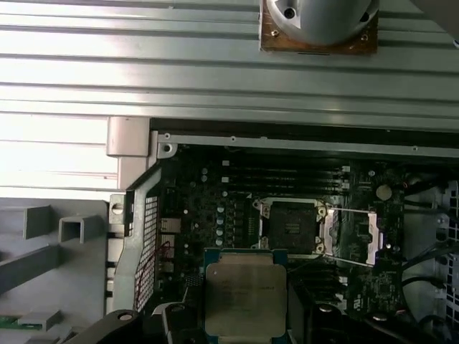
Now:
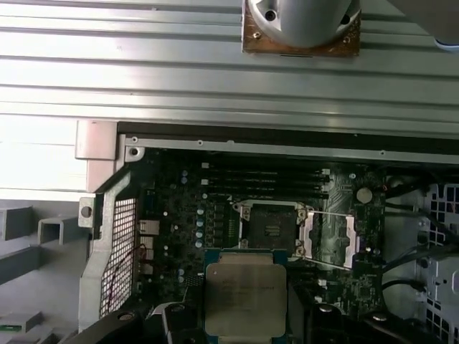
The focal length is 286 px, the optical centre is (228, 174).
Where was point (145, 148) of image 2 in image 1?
[178, 145]
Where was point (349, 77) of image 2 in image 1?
[367, 75]
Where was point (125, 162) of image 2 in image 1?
[157, 158]
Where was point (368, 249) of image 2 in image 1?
[389, 246]
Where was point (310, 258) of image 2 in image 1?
[330, 255]
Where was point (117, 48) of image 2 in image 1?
[135, 46]
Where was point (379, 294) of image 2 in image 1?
[399, 290]
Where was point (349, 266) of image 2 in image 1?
[372, 262]
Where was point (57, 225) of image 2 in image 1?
[78, 223]
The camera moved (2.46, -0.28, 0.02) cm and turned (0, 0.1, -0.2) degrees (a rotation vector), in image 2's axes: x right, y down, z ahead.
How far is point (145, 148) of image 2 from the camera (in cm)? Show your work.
Same point in image 1: (178, 145)
Lens distortion: small
With the camera's turn undone = (178, 145) rotated by (0, -0.1, 0.2) degrees = (178, 145)
Disparity in x = 178 - 145 = 33 px
Pixels from centre = 178 - 228 = -50 px
Depth = (focal length * move right - pixels from centre * move ahead) / disparity = (286 * 2.46 - (-50) * 0.02) / 33 = (703.56 - (-1)) / 33 = 704.56 / 33 = 21.4 cm
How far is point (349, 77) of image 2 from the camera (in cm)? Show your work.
Same point in image 1: (367, 75)
Lens distortion: small
With the camera's turn undone = (367, 75) rotated by (0, -0.1, 0.2) degrees = (367, 76)
Disparity in x = 367 - 349 = 18 px
Pixels from centre = 367 - 228 = 139 px
Depth = (focal length * move right - pixels from centre * move ahead) / disparity = (286 * 2.46 - 139 * 0.02) / 18 = (703.56 - 2.78) / 18 = 700.78 / 18 = 38.9 cm
